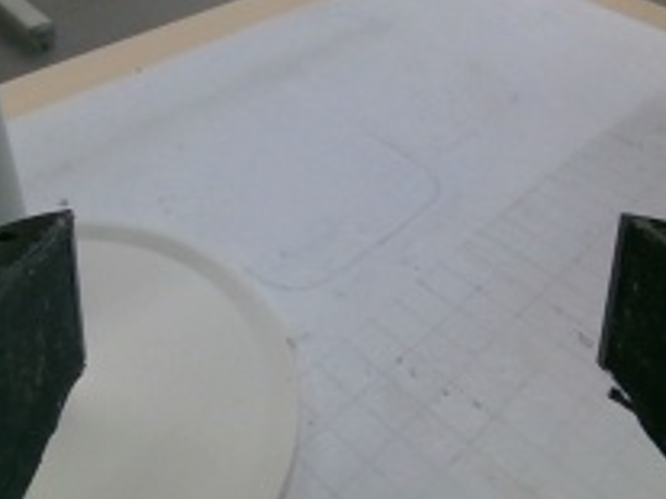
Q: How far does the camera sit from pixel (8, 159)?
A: 202 millimeters
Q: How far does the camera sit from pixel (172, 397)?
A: 290 millimeters
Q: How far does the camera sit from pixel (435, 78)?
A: 525 millimeters
